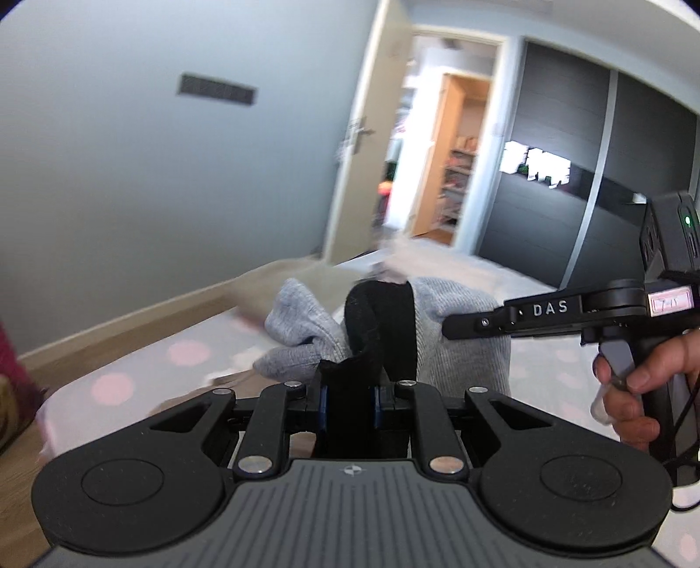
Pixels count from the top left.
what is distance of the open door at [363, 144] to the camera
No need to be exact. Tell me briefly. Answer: Roughly 2.0 meters from the viewpoint.
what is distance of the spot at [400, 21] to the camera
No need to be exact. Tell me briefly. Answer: Roughly 1.8 meters from the viewpoint.
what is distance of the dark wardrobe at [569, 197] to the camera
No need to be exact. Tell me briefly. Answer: Roughly 2.0 meters from the viewpoint.
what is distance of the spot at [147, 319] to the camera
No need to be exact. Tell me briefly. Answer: Roughly 1.3 meters from the viewpoint.
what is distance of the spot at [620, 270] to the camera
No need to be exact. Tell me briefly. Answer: Roughly 1.9 meters from the viewpoint.
